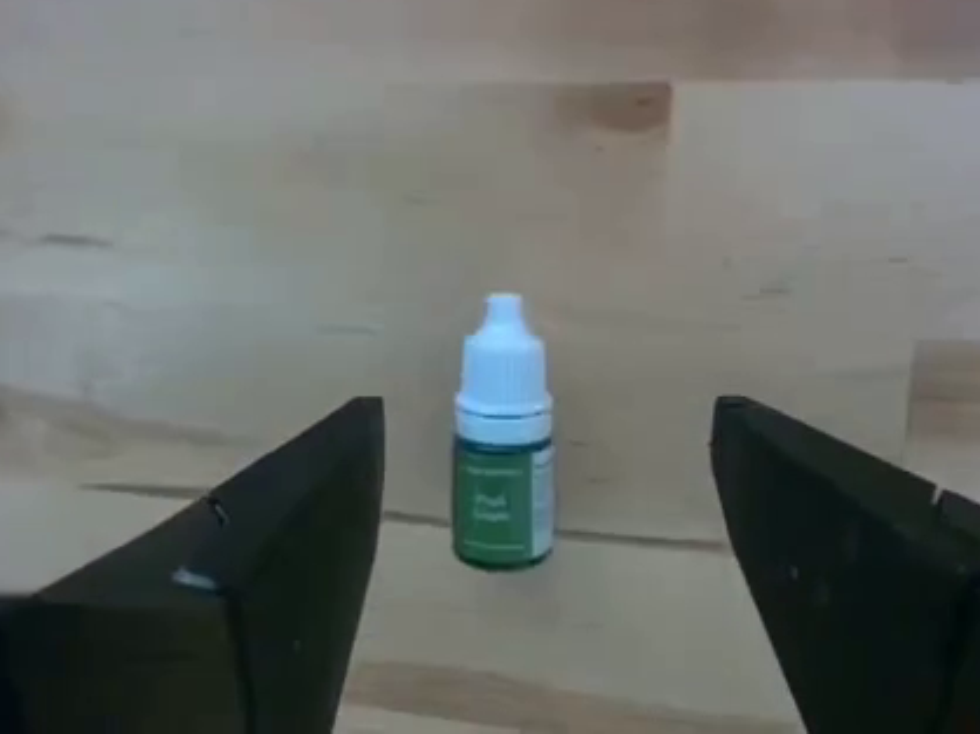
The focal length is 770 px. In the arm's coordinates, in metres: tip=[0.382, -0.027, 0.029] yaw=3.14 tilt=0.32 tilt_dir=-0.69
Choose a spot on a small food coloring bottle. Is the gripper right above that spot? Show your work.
Small food coloring bottle: pixel (507, 465)
Going straight down, the gripper lands at: (596, 376)
Offset right in the picture: about -0.013 m
Offset up in the picture: about -0.012 m
Picture right, in the arm's axes = (cos(yaw), sin(yaw)) = (cos(3.14), sin(3.14)) = (-1.000, 0.002)
Picture up, in the arm's axes = (-sin(yaw), cos(yaw)) = (-0.002, -1.000)
Move = offset right * picture right + offset up * picture up = -0.013 * (-1.000, 0.002) + (-0.012) * (-0.002, -1.000) = (0.013, 0.012) m
New position = tip + move = (0.382, -0.027) + (0.013, 0.012) = (0.395, -0.015) m
Distance to move = sqrt(0.013^2 + 0.012^2) = 0.018 m
Lined up (within 0.02 m)? 0.018 < 0.02, so yes
